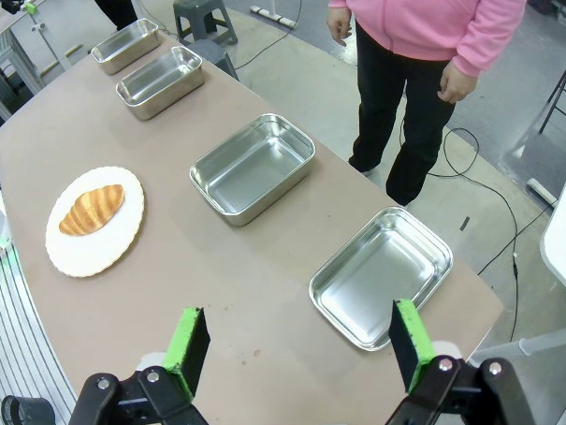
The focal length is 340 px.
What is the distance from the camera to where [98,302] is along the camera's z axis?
48.2 cm

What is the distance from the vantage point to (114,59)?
2.387 feet

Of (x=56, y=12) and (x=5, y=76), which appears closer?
(x=5, y=76)

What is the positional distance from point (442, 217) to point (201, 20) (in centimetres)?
180.8

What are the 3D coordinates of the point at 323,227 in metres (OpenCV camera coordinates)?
(0.062, 0.022, 0.514)

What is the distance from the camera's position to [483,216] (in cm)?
145.3

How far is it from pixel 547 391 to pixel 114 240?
5.741 ft

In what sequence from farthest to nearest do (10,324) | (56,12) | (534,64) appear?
(56,12) → (534,64) → (10,324)

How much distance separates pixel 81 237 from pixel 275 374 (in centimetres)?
41.0

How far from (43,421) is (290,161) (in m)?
0.746

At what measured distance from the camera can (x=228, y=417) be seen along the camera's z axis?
0.392 meters

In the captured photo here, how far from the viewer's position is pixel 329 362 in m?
0.420

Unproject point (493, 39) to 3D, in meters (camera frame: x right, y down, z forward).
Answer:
(0.444, -0.367, 0.547)

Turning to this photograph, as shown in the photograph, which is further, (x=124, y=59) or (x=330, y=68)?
(x=330, y=68)

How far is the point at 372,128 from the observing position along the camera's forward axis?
1.299 meters

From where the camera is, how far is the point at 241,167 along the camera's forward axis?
579 millimetres

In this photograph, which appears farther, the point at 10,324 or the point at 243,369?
the point at 10,324

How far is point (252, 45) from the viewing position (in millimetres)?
2237

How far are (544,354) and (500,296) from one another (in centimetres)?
38.4

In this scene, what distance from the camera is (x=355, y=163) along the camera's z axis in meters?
1.563

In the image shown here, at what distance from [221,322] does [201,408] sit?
0.129 metres

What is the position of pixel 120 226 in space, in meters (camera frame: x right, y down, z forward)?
(-0.279, 0.022, 0.533)

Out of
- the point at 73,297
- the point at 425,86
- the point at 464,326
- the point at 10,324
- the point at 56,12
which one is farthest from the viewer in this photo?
the point at 56,12
